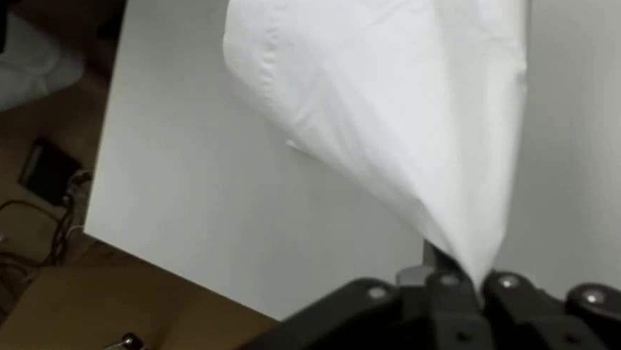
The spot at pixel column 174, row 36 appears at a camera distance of 54 cm.
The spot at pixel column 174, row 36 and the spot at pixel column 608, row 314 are 51 cm apart.
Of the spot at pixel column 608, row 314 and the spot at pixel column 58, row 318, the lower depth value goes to the spot at pixel column 608, row 314.
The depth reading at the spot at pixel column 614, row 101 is 48 cm.
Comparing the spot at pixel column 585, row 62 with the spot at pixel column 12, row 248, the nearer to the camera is the spot at pixel column 585, row 62.
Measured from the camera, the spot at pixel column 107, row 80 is 143 cm away.
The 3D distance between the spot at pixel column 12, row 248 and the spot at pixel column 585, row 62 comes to 180 cm.
